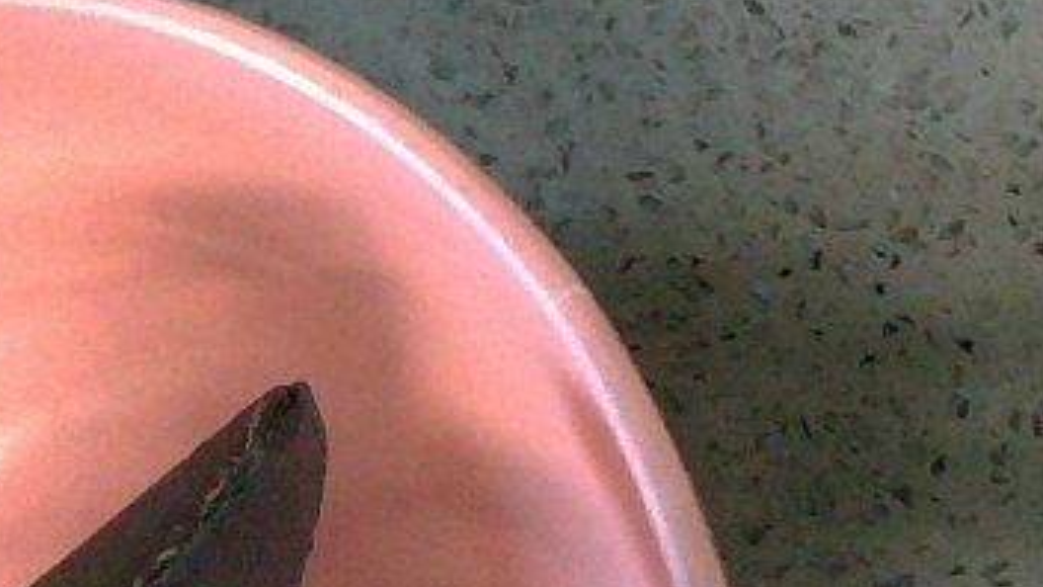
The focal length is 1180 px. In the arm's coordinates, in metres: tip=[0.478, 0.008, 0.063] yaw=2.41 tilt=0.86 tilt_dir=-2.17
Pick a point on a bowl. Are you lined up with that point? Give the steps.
Bowl: pixel (45, 217)
Going straight down, the gripper lands at: (778, 441)
Offset right in the image ≈ -0.073 m
Offset up in the image ≈ 0.019 m
Image right, in the arm's axes = (cos(yaw), sin(yaw)) = (cos(2.41), sin(2.41)) = (-0.744, 0.668)
Image up, in the arm's axes = (-sin(yaw), cos(yaw)) = (-0.668, -0.744)
Move = offset right × image right + offset up × image up = -0.073 × (-0.744, 0.668) + 0.019 × (-0.668, -0.744) = (0.042, -0.063) m
Goal = tip + move = (0.478, 0.008) + (0.042, -0.063) = (0.520, -0.055) m
Distance to move = √(0.042² + (-0.063)²) = 0.076 m
Lined up (within 0.02 m)? 0.076 ≥ 0.02, so no
